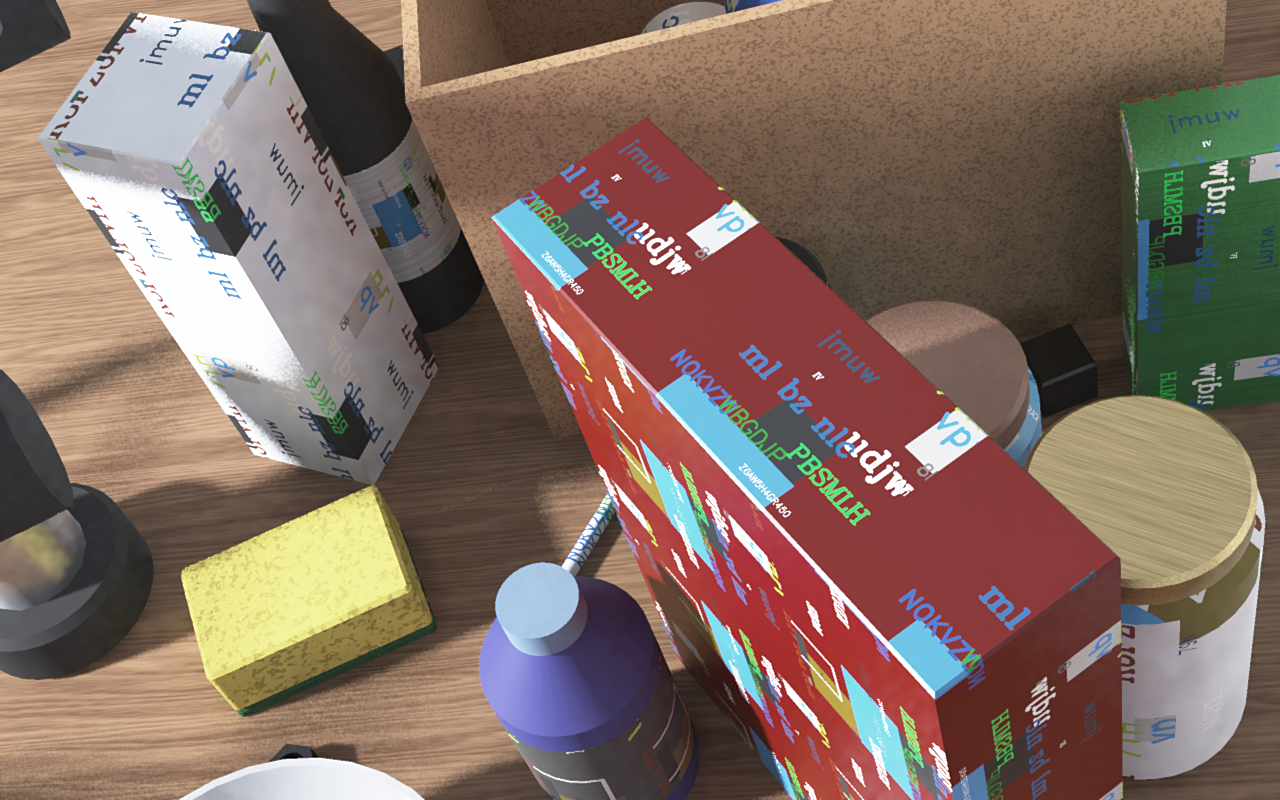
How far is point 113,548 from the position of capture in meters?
0.817

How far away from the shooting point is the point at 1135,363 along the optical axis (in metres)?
0.757

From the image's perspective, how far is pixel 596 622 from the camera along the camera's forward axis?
650 millimetres

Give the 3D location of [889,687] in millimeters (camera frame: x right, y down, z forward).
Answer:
(62, 71, 456)

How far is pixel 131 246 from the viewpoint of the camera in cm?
74.6

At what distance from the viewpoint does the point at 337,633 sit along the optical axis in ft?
2.529

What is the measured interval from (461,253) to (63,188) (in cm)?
27.5

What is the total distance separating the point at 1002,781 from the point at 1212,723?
0.213 metres

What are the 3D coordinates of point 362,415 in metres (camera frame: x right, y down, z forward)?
(-0.125, 0.007, 0.828)

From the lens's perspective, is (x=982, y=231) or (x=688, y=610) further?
(x=982, y=231)

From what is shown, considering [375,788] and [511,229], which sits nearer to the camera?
[511,229]

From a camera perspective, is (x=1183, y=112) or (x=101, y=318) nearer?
(x=1183, y=112)

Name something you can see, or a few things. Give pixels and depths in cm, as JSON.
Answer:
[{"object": "jar", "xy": [1172, 564], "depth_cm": 57.8}, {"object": "box", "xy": [245, 240], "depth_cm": 72.2}]

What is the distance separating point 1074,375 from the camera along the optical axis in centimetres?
77.5

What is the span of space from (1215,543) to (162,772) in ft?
1.484

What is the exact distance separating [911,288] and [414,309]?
0.245 m

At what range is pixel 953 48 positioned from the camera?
67.8cm

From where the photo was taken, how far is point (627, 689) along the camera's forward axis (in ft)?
2.140
